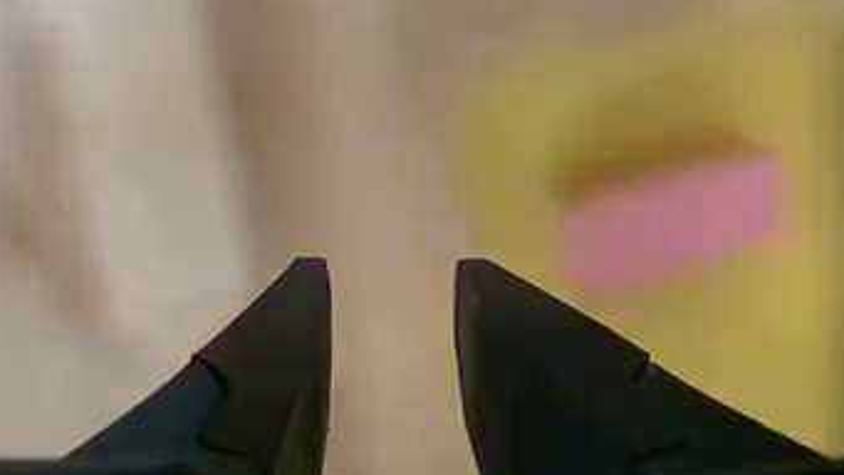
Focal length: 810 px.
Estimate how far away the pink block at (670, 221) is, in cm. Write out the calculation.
Real span: about 6.2 cm
Opposite edges: (563, 255), (780, 187)
Apparent span = sqrt((780 - 563)^2 + (255 - 187)^2) = 227 px
Distance = focal length * real span / apparent span = 810 * 6.2 / 227 = 22.1 cm
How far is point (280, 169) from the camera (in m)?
0.20
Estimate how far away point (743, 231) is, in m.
0.22
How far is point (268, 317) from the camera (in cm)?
8.6
